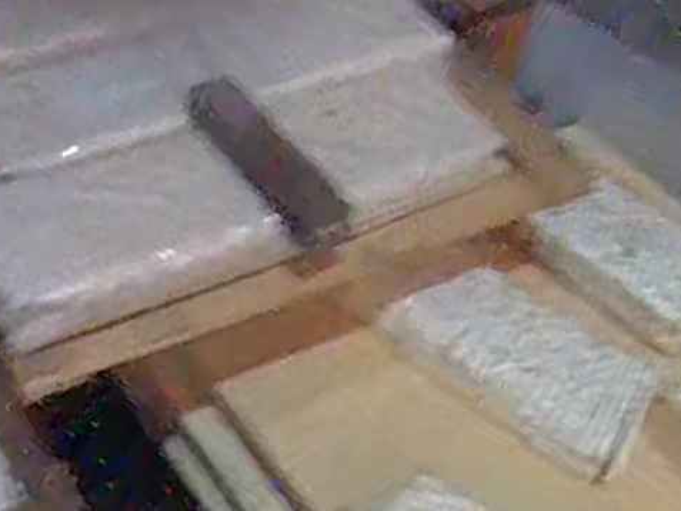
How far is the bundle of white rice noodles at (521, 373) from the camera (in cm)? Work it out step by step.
Edges: (386, 307), (623, 449)
Real size ~ 17.7 cm
Size in pixels = sqrt((623 - 386)**2 + (449 - 307)**2) = 276 px
Focal length ~ 920 px
Distance from the camera = focal length * real size / size in pixels = 920 * 17.7 / 276 = 59.0 cm
